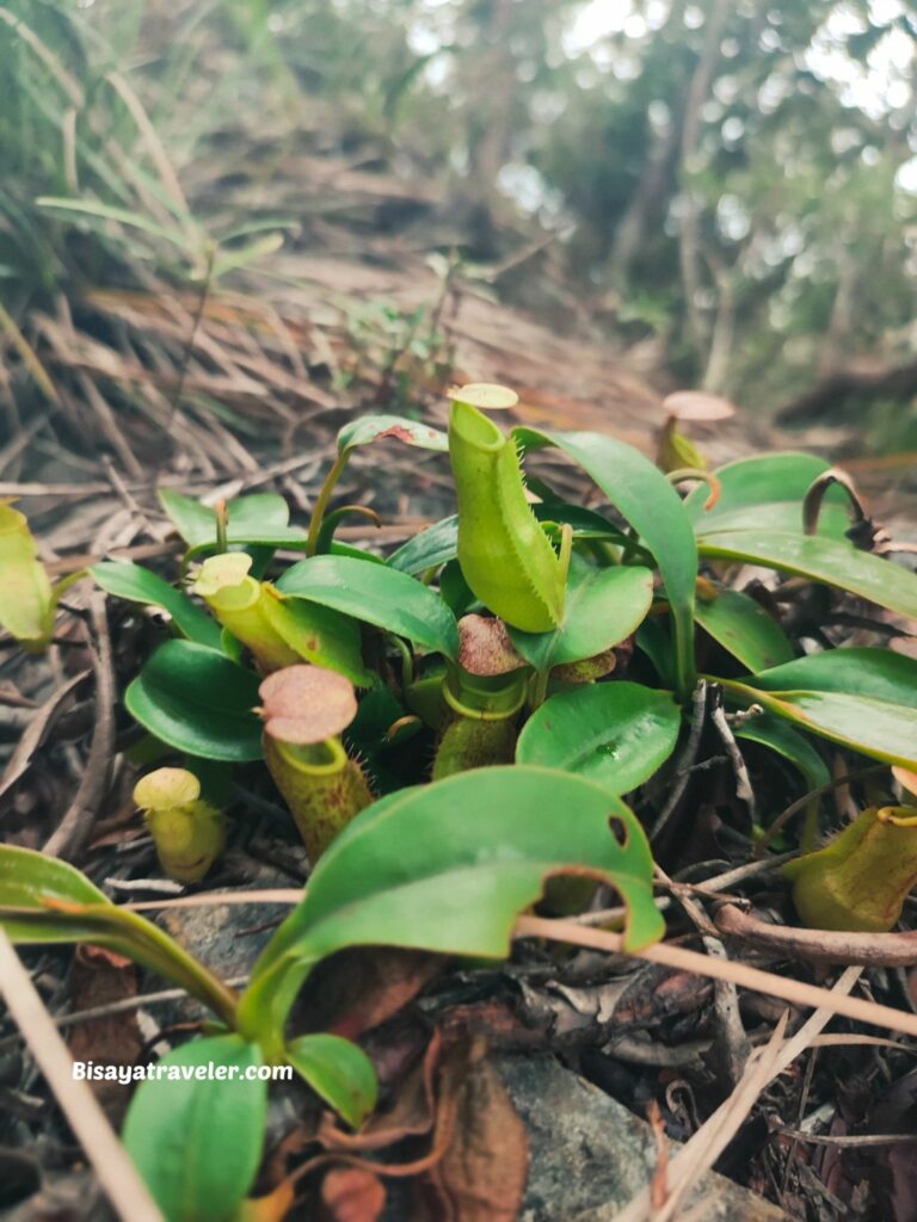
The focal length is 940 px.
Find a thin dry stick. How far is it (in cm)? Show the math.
Pixel: (99, 746)
Edge pixels: (72, 856), (104, 597)
Apparent size = √((104 − 72)² + (856 − 597)²) = 261 px
Actual size ≈ 6.4 cm
Depth = focal length × actual size ÷ apparent size = 940 × 6.4 ÷ 261 = 23.0 cm
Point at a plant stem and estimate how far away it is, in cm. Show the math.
Pixel: (324, 501)
Edge pixels: (306, 554), (343, 450)
Apparent size = √((343 − 306)² + (554 − 450)²) = 110 px
Actual size ≈ 2.7 cm
Depth = focal length × actual size ÷ apparent size = 940 × 2.7 ÷ 110 = 23.1 cm
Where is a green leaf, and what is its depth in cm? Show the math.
Pixel: (453, 875)
Edge pixels: (254, 970), (628, 813)
Apparent size = √((628 − 254)² + (970 − 813)²) = 406 px
Actual size ≈ 7.1 cm
Depth = focal length × actual size ÷ apparent size = 940 × 7.1 ÷ 406 = 16.4 cm
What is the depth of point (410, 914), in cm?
15.9
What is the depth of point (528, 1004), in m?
0.188
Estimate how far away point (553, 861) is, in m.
0.165
